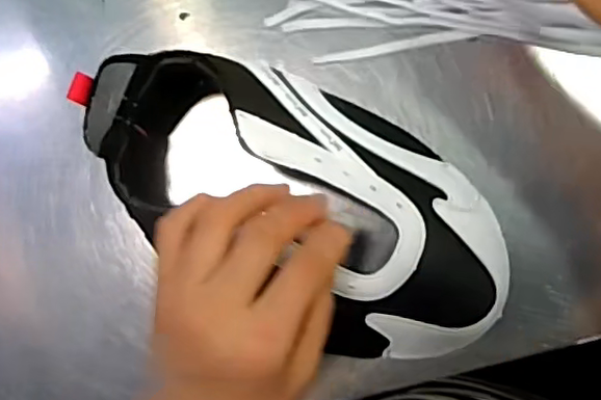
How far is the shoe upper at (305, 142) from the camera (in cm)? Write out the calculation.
Edges: (76, 73), (487, 331)
Physical span: about 29.6 cm
Span in the image = sqrt((487 - 76)^2 + (331 - 73)^2) = 485 px
Focal length: about 640 px
Depth = focal length * physical span / span in the image = 640 * 29.6 / 485 = 39.1 cm
